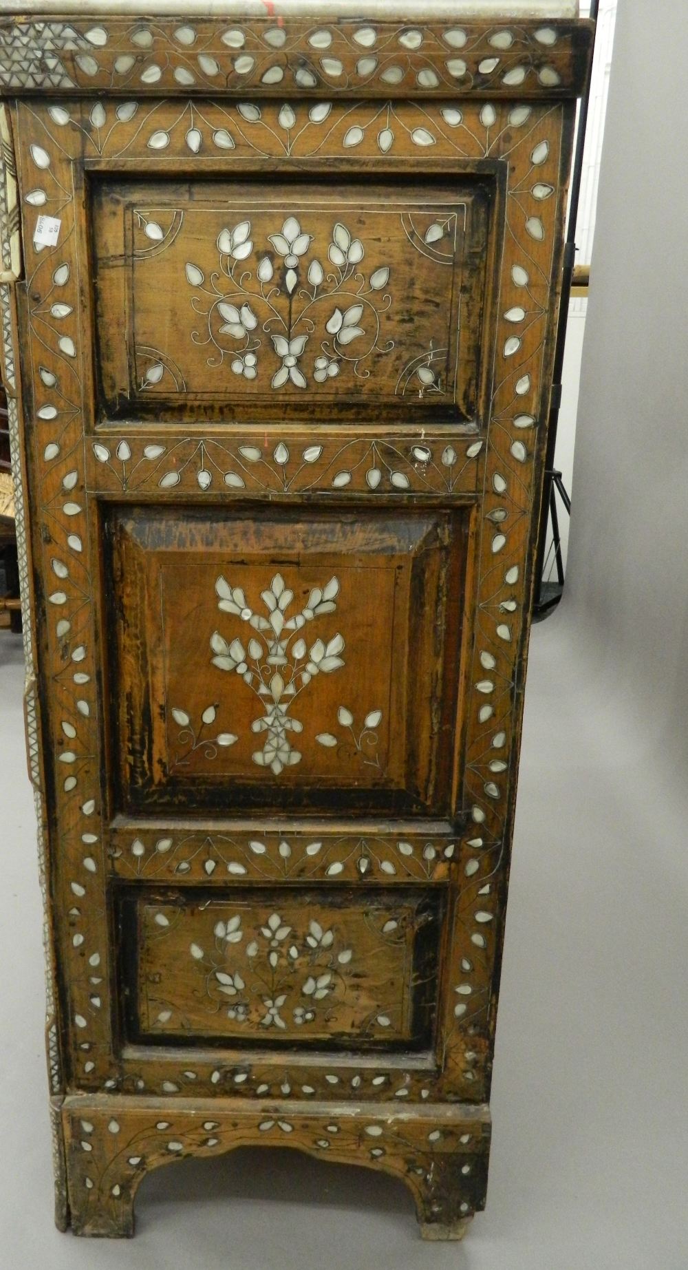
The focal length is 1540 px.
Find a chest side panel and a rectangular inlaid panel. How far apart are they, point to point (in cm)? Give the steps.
Chest side panel: pixel (283, 572), depth ≈ 158.8 cm
Rectangular inlaid panel: pixel (292, 297), depth ≈ 150.7 cm
Gap in the image plane ≈ 26.5 cm
Depth gap = 158.8 − 150.7 = 8.1 cm
Distance = √(gap in the image plane² + depth gap²) = √(26.5² + 8.1²) = 27.7 cm
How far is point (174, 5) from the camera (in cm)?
142.9
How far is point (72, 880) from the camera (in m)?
1.662
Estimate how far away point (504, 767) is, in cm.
163.4
